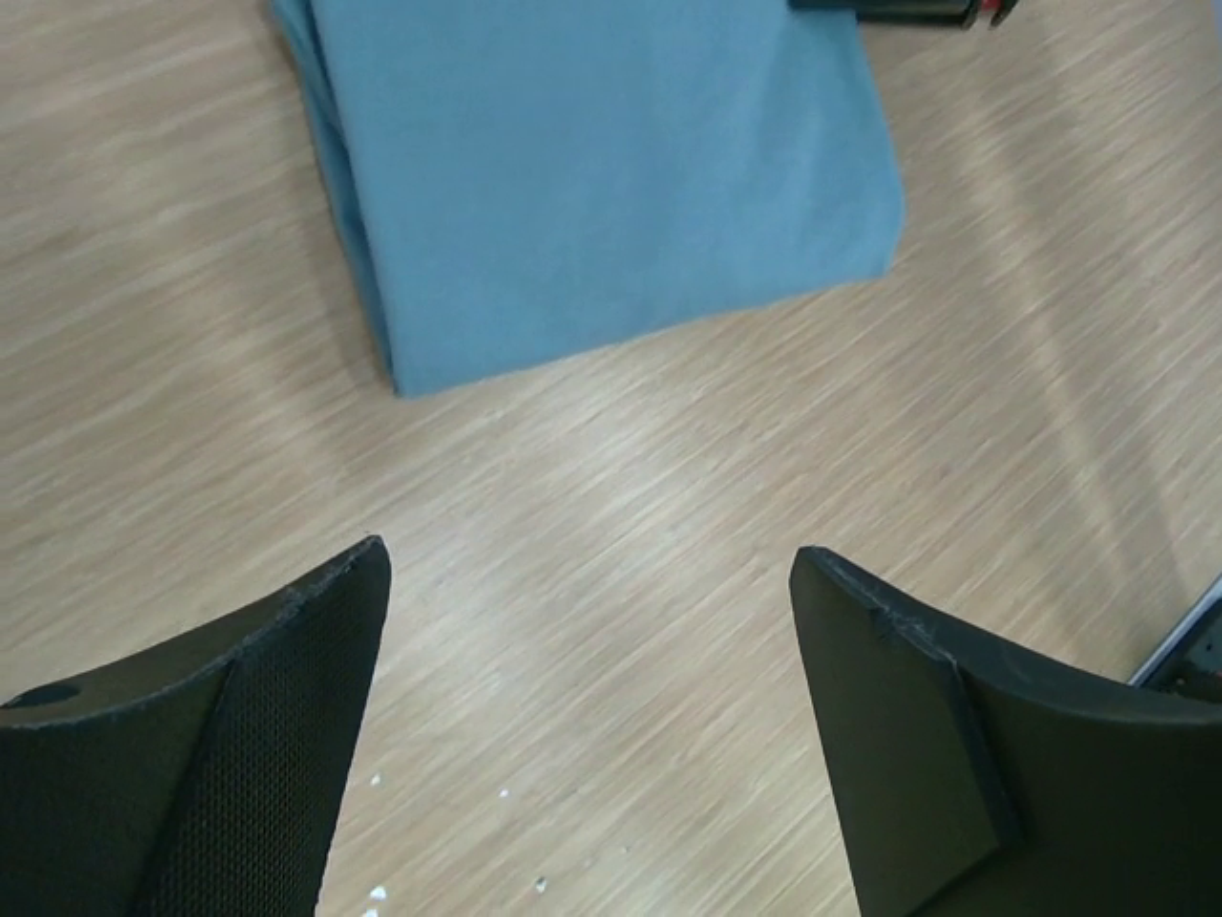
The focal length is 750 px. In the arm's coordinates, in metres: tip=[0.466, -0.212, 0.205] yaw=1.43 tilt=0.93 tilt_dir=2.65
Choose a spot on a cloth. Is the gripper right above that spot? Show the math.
Cloth: at (562, 176)
Spot straight below the gripper: (417, 494)
Error right in the picture ≈ 0.049 m
Error up in the picture ≈ 0.128 m
Picture right, in the arm's axes = (cos(yaw), sin(yaw)) = (cos(1.43), sin(1.43)) = (0.140, 0.990)
Picture up, in the arm's axes = (-sin(yaw), cos(yaw)) = (-0.990, 0.140)
Move = error right × picture right + error up × picture up = 0.049 × (0.140, 0.990) + 0.128 × (-0.990, 0.140) = (-0.120, 0.066) m
Target = tip + move = (0.466, -0.212) + (-0.120, 0.066) = (0.346, -0.146) m
Length of the move = √((-0.120)² + 0.066²) = 0.137 m
Lined up (within 0.02 m)? 0.137 ≥ 0.02, so no
